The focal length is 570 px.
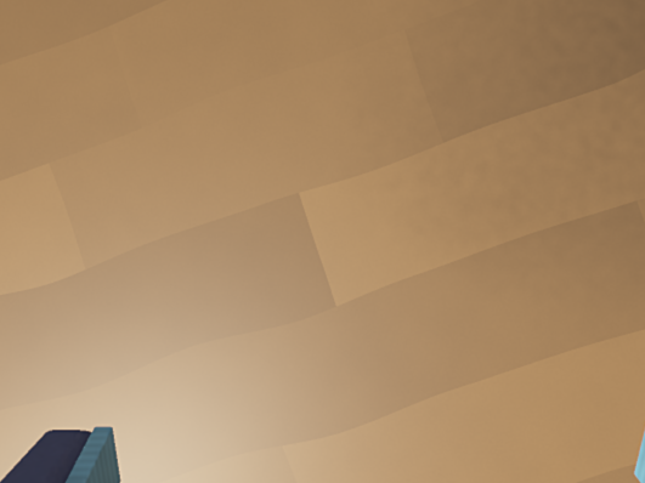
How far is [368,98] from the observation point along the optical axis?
0.633 ft

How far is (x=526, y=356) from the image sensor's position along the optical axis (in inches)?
7.32

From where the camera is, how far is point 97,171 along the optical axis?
0.658 feet

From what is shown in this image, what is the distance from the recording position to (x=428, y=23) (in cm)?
19.2

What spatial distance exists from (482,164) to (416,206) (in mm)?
26

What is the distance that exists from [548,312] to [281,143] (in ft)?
0.345

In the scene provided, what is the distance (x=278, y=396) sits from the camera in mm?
193

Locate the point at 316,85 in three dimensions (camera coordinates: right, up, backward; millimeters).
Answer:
(-2, 54, -195)

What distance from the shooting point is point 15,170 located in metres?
0.203

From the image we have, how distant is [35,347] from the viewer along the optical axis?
0.201 metres

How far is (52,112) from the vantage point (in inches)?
7.98

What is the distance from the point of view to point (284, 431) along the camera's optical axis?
0.630ft

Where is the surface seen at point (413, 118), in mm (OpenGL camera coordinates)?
(31, 42, -191)

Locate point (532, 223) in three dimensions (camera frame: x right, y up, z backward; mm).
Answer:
(69, 6, -187)
